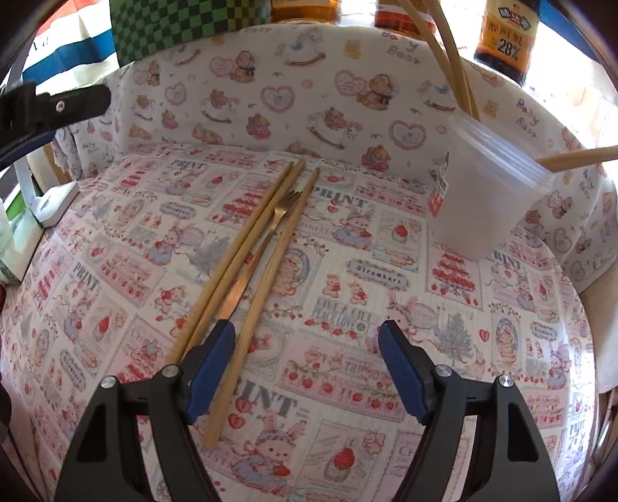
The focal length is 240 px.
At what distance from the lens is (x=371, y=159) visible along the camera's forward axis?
0.22 meters

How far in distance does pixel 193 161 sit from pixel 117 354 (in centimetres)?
21.4

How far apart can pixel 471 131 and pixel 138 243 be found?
25.8 centimetres

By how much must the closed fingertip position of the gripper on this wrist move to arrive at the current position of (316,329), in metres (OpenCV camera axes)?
(0.004, 0.002, 0.001)

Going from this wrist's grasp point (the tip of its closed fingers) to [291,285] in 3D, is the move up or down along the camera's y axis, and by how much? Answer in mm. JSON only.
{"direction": "up", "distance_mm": 21}

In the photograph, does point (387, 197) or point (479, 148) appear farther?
point (387, 197)

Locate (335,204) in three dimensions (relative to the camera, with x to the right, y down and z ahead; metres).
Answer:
(0.023, -0.047, 0.192)

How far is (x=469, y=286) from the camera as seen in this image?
5.90 inches

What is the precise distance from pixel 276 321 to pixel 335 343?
36 millimetres

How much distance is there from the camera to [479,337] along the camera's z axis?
0.412 ft

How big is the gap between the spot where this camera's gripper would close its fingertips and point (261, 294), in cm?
3.3

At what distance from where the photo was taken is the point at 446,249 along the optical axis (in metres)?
0.17

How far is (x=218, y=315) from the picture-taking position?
0.13 metres

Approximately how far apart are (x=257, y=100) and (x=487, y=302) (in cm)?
27.8

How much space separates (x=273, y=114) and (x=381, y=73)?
0.12 m

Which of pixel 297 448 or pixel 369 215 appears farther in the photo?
pixel 369 215

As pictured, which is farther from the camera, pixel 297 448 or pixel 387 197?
pixel 387 197

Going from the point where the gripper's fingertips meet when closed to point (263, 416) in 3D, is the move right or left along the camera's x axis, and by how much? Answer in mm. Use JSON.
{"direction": "left", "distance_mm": 24}

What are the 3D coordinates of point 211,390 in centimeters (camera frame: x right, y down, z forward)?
(-3.7, 5.0, 7.5)

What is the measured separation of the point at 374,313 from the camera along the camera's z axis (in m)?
0.14

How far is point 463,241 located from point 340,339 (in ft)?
0.41

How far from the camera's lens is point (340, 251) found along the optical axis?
0.16m

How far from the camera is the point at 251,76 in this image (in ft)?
0.57

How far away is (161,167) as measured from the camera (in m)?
0.23

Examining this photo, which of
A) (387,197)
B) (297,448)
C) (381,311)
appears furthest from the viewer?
(387,197)

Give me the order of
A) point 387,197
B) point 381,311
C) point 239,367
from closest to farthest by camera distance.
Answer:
point 239,367
point 381,311
point 387,197

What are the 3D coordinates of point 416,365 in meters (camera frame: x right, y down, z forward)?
(0.041, 0.039, 0.075)
